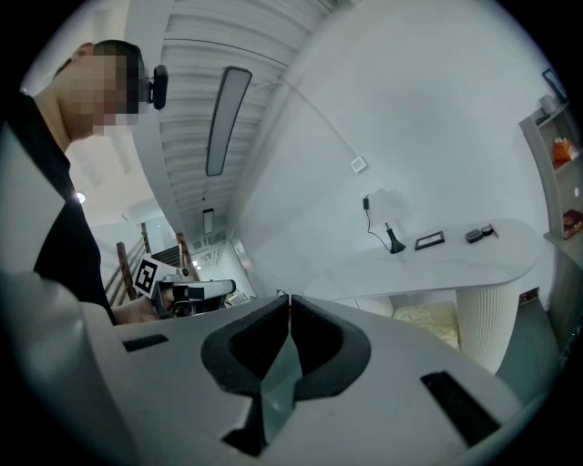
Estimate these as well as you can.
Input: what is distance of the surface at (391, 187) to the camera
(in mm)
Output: Depth: 734 mm.
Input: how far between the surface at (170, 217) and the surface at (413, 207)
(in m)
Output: approx 3.228 m
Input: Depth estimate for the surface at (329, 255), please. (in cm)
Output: Its depth is about 132.9 cm.
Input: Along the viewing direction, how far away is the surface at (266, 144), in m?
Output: I'd say 1.490 m.
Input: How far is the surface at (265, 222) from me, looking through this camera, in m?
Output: Maybe 2.114 m.
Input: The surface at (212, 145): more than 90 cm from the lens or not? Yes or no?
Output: yes
